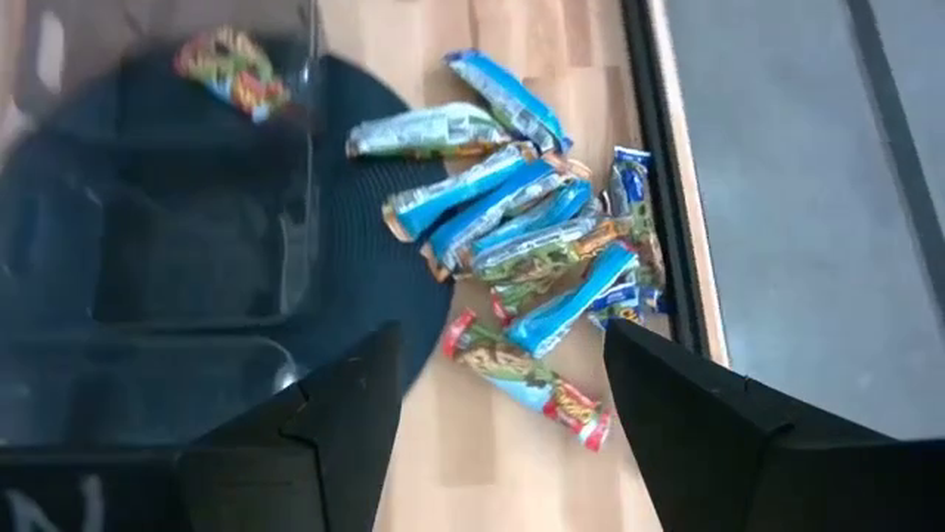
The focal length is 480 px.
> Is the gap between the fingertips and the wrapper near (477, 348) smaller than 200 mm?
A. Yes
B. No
B
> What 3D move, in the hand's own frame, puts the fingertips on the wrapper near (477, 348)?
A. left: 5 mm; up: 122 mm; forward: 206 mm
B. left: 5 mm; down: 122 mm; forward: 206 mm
B
